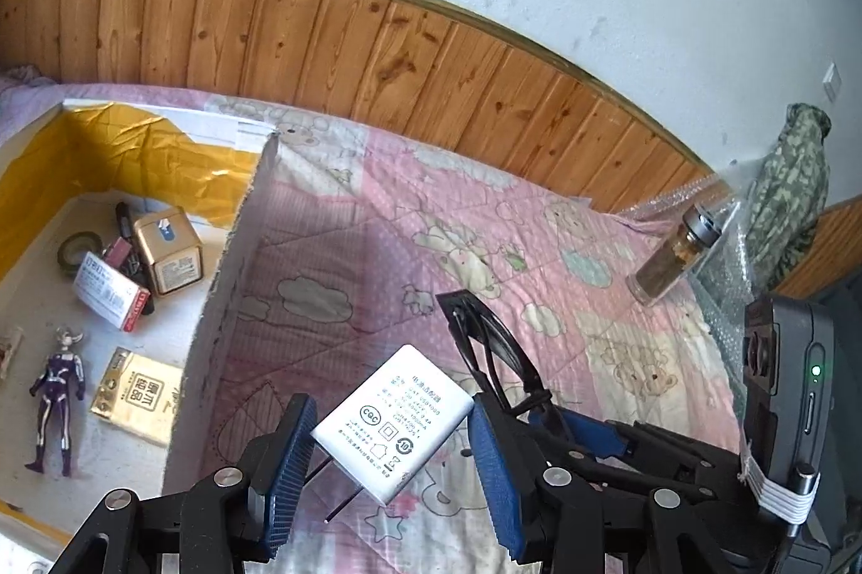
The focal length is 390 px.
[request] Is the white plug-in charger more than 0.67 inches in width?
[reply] yes
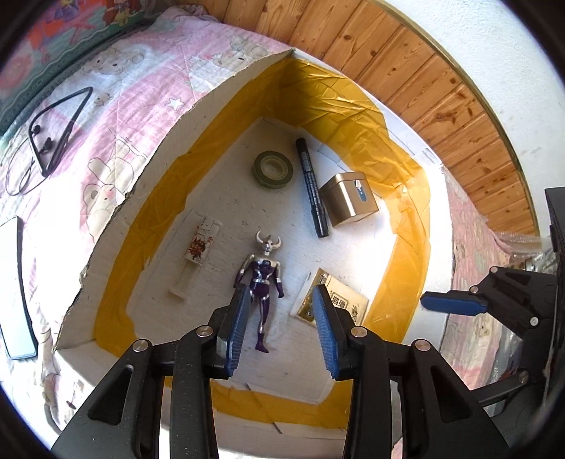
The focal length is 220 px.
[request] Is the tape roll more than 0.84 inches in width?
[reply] yes
